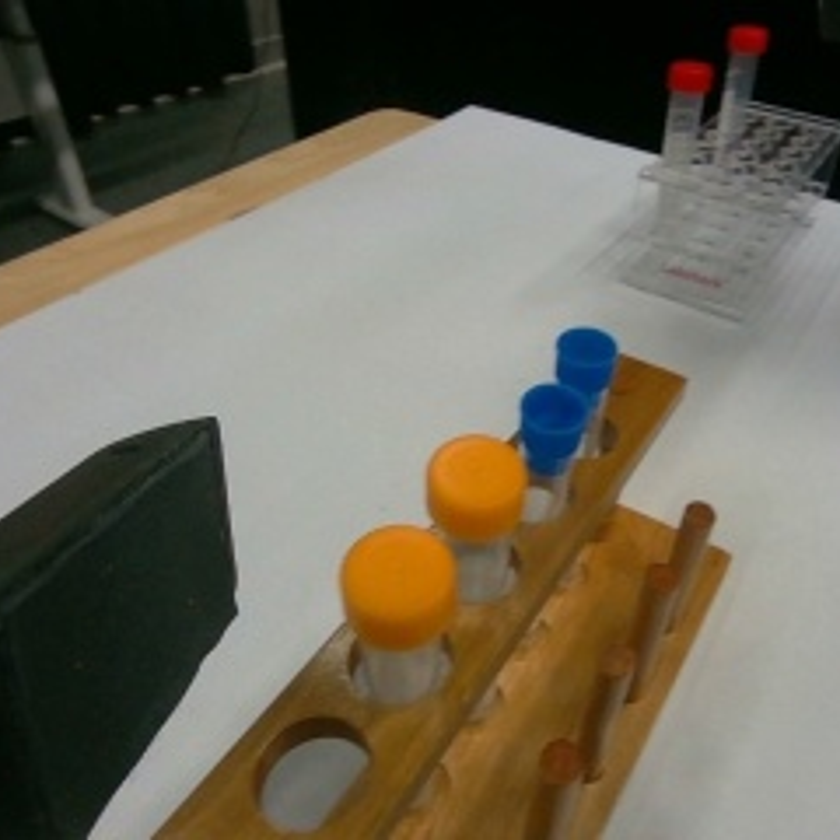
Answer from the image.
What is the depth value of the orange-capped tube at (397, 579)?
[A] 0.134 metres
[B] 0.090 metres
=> A
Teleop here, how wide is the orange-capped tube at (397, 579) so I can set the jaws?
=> 0.018 metres
